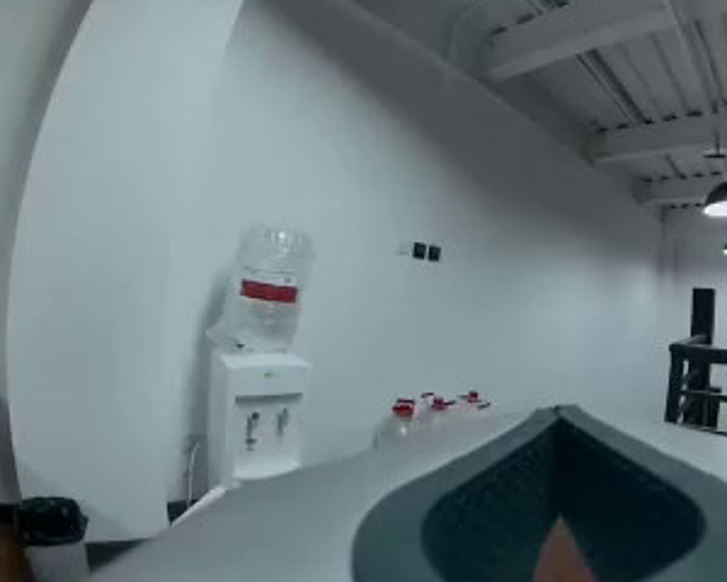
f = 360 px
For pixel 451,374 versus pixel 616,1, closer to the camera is pixel 616,1.
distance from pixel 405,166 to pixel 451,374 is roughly 1.4m
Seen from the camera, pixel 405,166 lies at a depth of 2.1m.
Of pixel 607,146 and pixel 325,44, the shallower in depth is pixel 325,44.
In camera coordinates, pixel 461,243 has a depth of 2.4m.
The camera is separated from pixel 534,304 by 2.9m.
